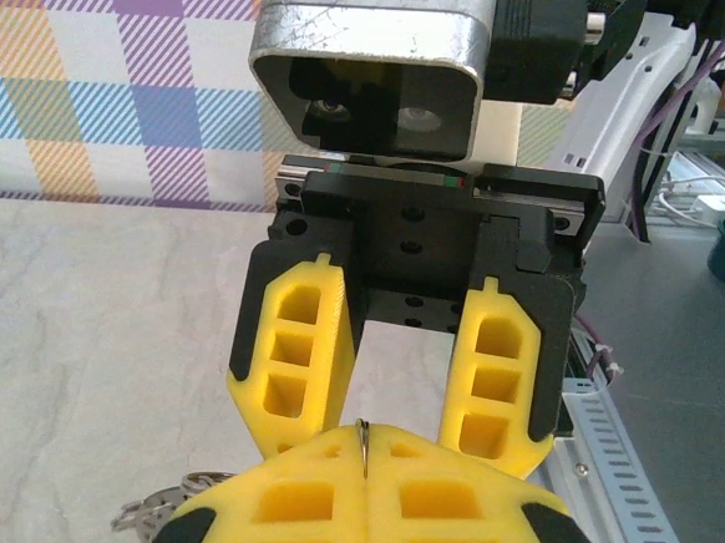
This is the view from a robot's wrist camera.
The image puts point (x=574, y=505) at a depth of 38 centimetres.
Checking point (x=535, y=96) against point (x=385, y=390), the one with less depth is point (x=535, y=96).
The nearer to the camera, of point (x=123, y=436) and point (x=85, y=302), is point (x=123, y=436).
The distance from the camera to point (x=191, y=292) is 56 centimetres.
